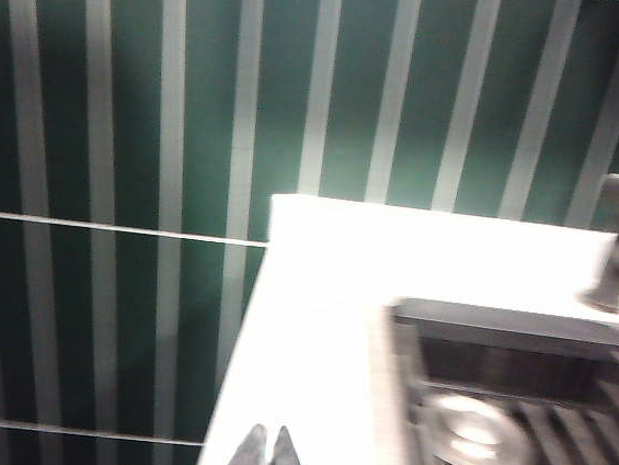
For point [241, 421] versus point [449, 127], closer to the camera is point [241, 421].
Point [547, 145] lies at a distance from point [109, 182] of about 19 inches.
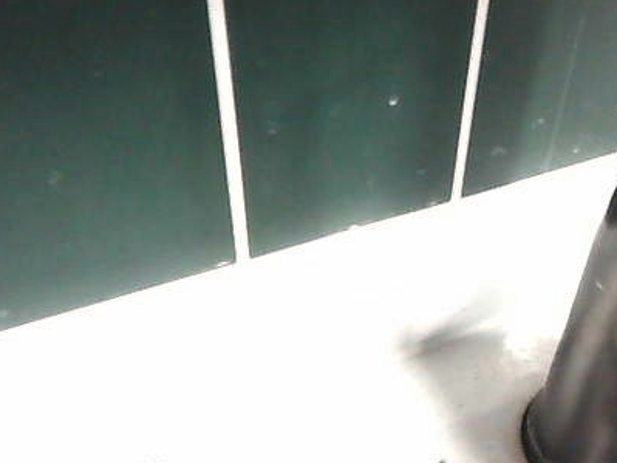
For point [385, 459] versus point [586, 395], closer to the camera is point [586, 395].
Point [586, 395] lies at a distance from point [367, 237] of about 3 inches.
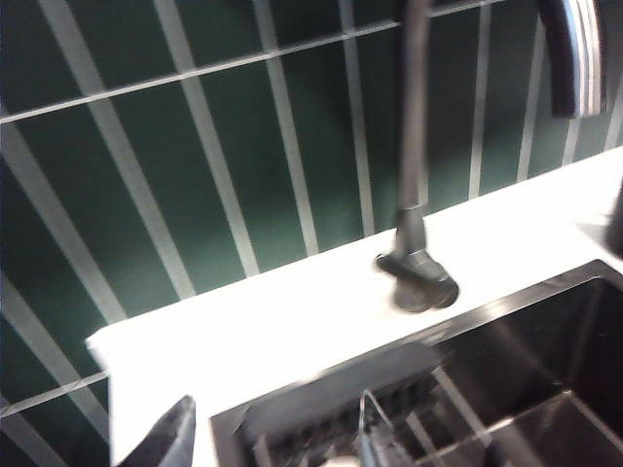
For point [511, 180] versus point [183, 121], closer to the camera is point [183, 121].
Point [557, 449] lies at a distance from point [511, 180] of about 14 inches.
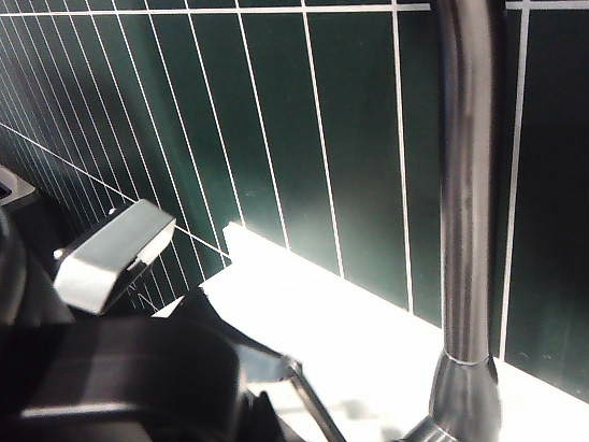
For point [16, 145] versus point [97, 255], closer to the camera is point [97, 255].
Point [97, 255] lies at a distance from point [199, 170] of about 15 inches.
